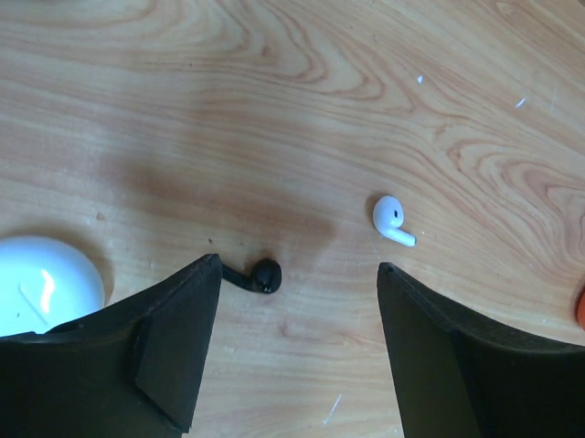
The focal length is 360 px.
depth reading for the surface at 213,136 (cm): 15
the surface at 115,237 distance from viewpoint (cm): 15
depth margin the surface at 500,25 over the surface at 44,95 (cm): 5
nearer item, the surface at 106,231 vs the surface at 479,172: surface at 106,231
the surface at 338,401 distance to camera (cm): 21
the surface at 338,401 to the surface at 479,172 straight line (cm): 15
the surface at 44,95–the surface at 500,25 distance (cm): 20
